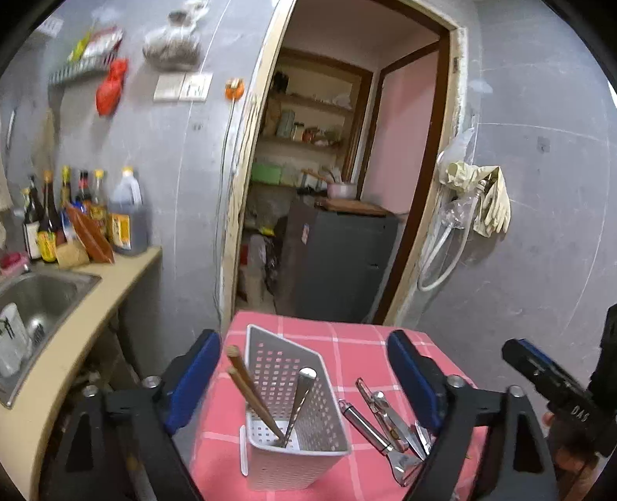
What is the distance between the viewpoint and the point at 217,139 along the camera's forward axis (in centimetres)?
60.1

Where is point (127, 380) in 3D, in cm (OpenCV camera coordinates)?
(-75.6, 52.5, 67.3)

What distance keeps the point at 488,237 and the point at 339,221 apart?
69.6 cm

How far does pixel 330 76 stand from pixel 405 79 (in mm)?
771

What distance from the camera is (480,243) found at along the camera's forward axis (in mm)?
725

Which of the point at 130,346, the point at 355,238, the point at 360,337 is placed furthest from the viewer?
the point at 355,238

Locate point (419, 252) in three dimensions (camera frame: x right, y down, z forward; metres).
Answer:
(0.444, 0.002, 0.892)

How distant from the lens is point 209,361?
90 mm

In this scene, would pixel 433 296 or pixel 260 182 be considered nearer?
pixel 433 296

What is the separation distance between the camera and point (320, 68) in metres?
1.643

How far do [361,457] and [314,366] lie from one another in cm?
16.7

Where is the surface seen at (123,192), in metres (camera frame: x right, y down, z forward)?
(-0.513, -0.173, 0.512)

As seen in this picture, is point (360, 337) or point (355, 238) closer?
point (360, 337)

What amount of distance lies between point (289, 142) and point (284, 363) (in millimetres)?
1959

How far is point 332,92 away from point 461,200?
1.672 m

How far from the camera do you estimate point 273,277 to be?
1.825 m

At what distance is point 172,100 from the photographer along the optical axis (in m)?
0.515

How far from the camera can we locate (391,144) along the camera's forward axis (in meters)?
1.460

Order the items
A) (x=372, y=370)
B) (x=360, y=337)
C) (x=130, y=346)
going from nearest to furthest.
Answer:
(x=372, y=370)
(x=360, y=337)
(x=130, y=346)

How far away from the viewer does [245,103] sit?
58.0 cm

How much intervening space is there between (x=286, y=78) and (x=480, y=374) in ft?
7.319

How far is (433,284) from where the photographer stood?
84.3cm
